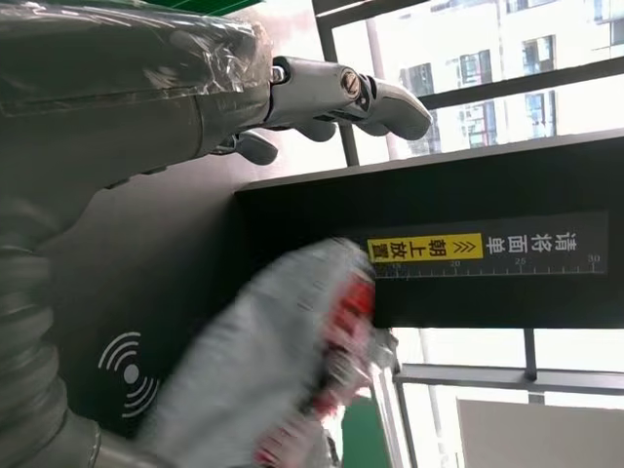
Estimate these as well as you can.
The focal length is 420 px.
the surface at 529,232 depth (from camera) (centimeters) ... 30.1
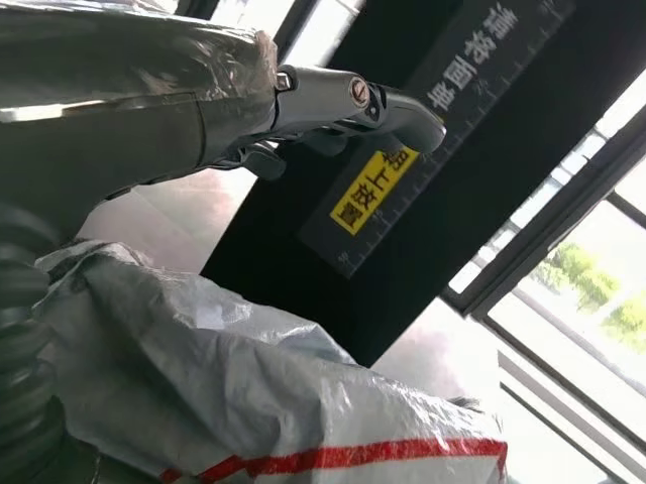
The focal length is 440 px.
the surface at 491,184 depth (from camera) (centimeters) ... 24.3
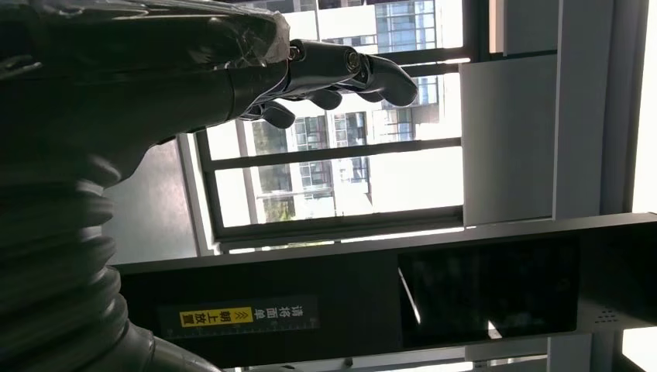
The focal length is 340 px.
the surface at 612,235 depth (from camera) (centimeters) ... 40.3
